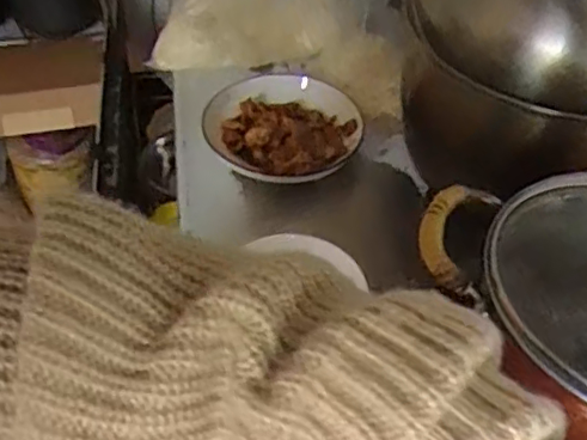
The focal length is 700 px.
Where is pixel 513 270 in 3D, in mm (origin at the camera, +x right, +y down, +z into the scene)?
(164, 38, 515)

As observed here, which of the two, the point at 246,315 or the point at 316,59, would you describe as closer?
the point at 246,315

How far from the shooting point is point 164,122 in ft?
4.113

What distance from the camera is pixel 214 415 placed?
0.189 meters

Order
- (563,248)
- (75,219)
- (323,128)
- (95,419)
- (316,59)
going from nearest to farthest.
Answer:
(95,419) → (75,219) → (563,248) → (323,128) → (316,59)

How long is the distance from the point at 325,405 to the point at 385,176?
609 mm

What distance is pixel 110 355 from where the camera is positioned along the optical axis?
179 millimetres

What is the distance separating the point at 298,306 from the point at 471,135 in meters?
0.561

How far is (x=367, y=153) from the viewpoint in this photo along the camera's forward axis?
2.482 feet

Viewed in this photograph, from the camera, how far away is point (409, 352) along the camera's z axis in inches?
7.01

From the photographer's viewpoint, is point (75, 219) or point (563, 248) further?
point (563, 248)

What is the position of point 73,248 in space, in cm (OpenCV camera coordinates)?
(-5.8, 0.7, 18.9)

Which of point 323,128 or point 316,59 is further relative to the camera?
point 316,59

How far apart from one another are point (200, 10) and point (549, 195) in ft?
1.542

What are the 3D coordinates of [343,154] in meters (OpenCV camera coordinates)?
(0.054, -0.070, 0.745)

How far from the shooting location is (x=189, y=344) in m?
0.179

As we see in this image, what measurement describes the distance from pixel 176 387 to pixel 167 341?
1.2 cm

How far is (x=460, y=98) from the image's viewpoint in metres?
0.691

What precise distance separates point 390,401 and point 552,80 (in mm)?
497

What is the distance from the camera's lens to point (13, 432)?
0.171 meters

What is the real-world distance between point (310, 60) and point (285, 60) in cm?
6.0

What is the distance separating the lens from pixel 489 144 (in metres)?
0.710

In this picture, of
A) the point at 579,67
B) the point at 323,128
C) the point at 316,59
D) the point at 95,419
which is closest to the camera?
the point at 95,419
